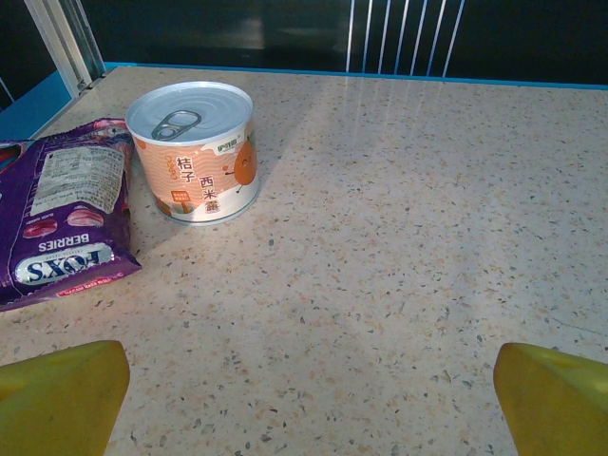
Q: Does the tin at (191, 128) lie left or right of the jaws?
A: left
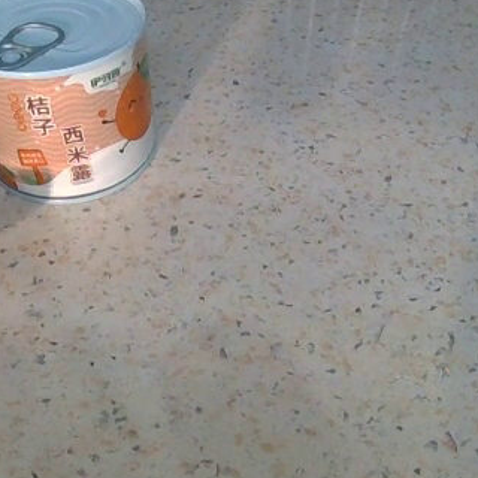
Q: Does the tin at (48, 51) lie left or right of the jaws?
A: left
